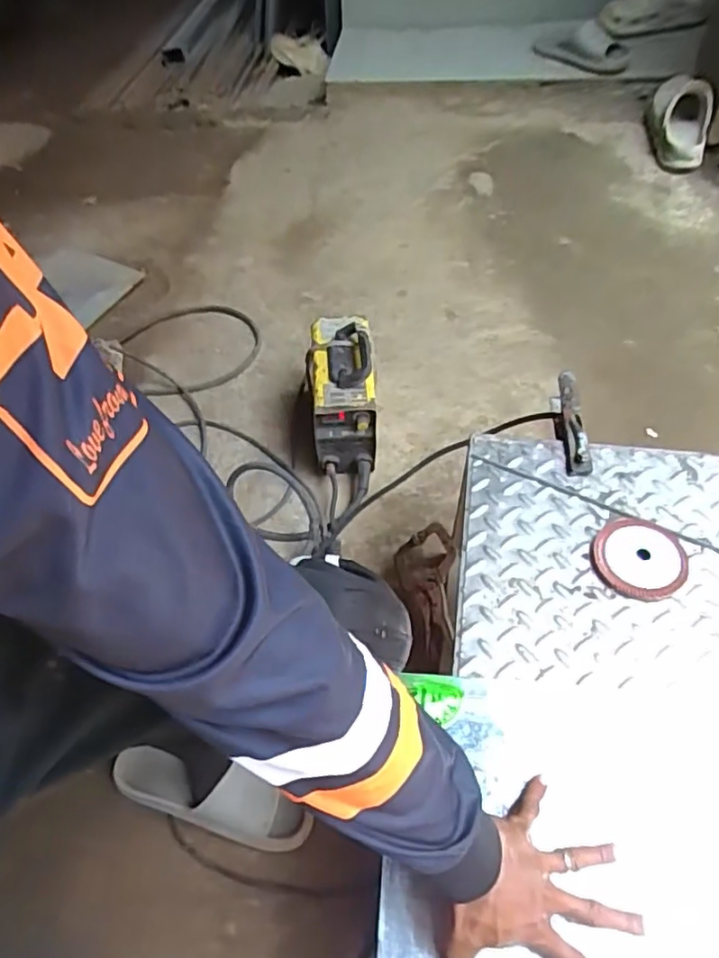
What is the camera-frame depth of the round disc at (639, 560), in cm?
67.1
